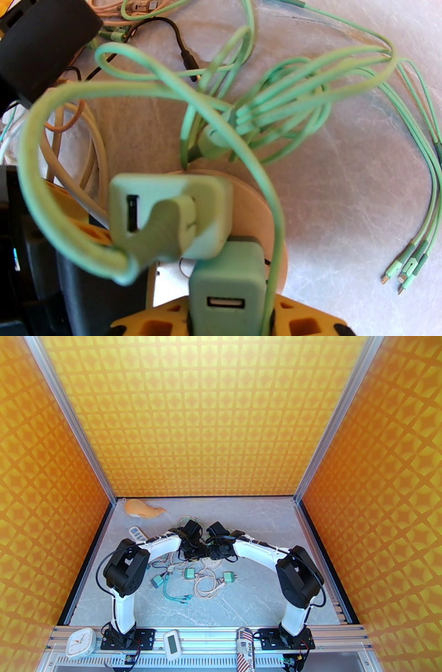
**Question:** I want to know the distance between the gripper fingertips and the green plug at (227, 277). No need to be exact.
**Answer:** 31 mm.

